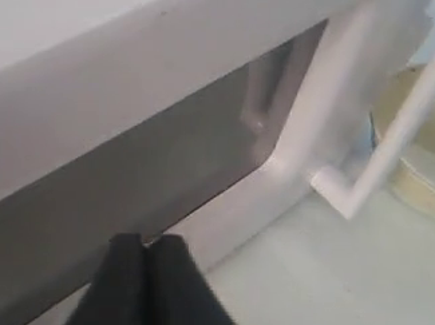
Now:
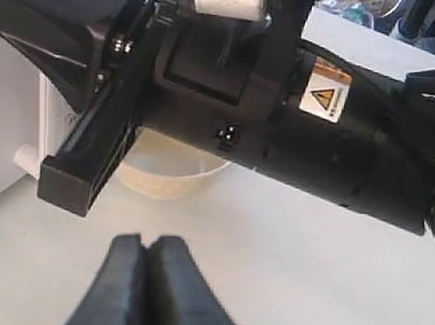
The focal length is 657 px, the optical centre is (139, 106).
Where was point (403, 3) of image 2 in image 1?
out of view
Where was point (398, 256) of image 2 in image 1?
out of view
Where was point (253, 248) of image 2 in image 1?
out of view
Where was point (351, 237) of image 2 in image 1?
out of view
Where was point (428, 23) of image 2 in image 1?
out of view
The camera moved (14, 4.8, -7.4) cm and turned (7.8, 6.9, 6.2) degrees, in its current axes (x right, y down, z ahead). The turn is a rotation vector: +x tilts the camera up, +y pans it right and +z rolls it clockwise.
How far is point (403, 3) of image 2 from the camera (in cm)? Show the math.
Same point in image 1: out of view, so can't triangulate
Estimated depth ≈ 221.1 cm
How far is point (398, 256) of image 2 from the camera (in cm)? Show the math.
Same point in image 1: out of view, so can't triangulate
Estimated depth ≈ 50.9 cm
